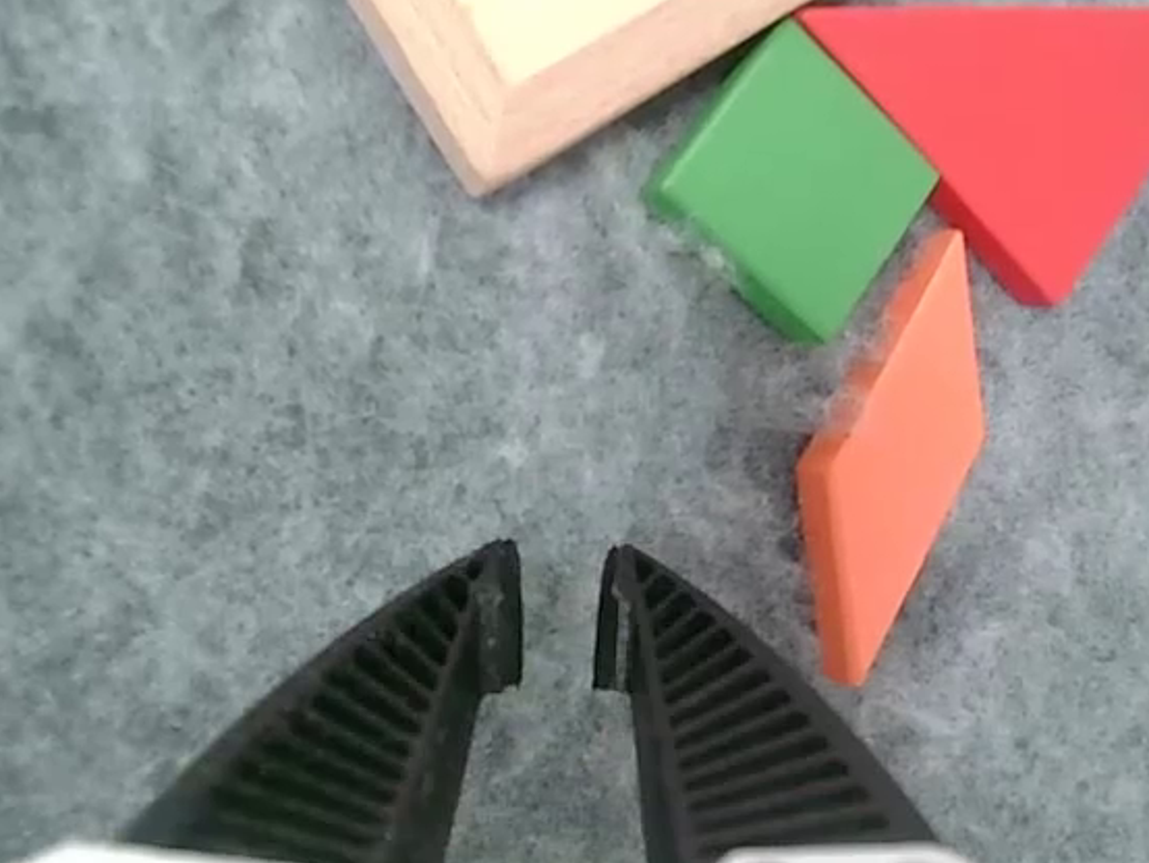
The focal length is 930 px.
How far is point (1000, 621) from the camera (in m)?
0.159
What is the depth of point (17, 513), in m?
0.108
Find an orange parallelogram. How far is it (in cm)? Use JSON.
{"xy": [890, 449], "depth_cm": 14.1}
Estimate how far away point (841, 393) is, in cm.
14.4
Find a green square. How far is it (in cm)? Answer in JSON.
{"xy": [801, 177], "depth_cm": 13.3}
